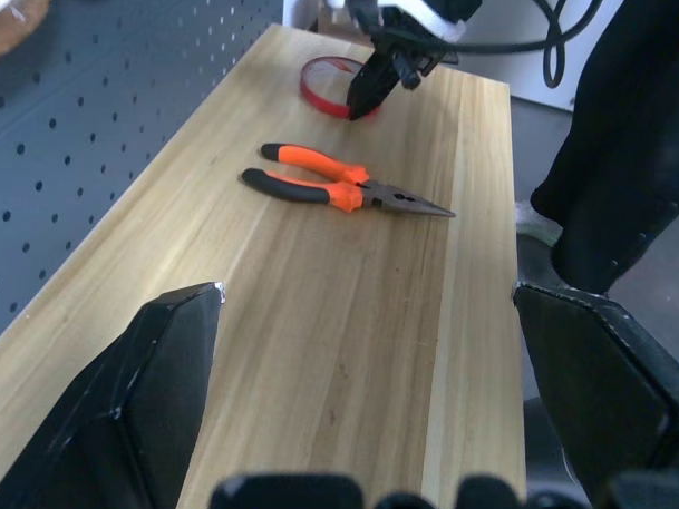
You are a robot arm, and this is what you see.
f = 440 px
distance camera to the spot at pixel (303, 57): 48.9 centimetres
camera depth of the spot at pixel (678, 399): 6.1 centimetres
deeper of the spot at pixel (444, 186) and the spot at pixel (307, 355): The spot at pixel (444, 186)
sensor-to-spot at pixel (175, 75) distance: 34.3 centimetres
sensor-to-spot at pixel (44, 371) distance: 22.4 centimetres
spatial distance the spot at pixel (175, 75) to the spot at pixel (678, 399): 37.0 centimetres
